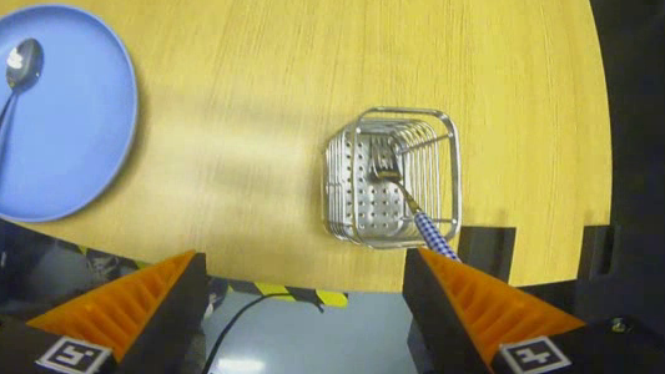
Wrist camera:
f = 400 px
**Give a pixel on the spoon, and its distance along the optical axis in metres. Don't guess: give 'not visible' if it isn't shown.**
(3, 122), 0.26 m

**Give a pixel on a round blue plate, and its distance along the optical axis in metres. Don't guess: give 'not visible' if it isn't shown.**
(74, 135), 0.29 m

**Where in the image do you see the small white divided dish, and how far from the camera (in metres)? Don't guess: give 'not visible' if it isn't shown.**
not visible

**So how far away from us is point (149, 34) in this picture? In metres, please. Round it.**
I'd estimate 0.31 m.

**For this image, determine the depth of the table seen at (280, 10). In metres, please. Round it. Don't guess: give 'not visible' if it isn't shown.**
Its depth is about 0.35 m.

